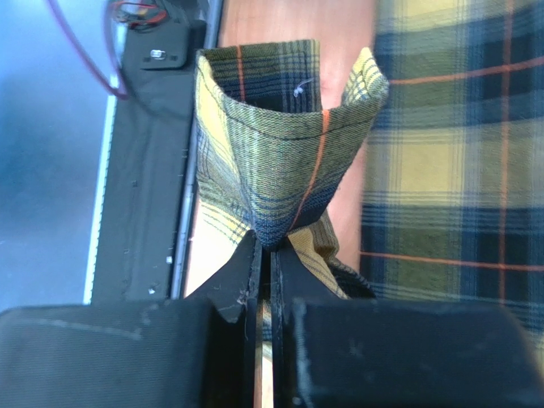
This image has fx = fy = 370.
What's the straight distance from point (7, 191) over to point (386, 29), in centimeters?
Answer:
57.2 cm or so.
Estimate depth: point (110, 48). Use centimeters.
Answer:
Roughly 44.8 cm.
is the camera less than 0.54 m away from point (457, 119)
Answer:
Yes
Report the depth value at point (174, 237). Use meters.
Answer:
Approximately 0.393 m.
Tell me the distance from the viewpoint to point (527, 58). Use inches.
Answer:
Roughly 9.5 in.
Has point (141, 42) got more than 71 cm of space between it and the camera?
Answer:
No
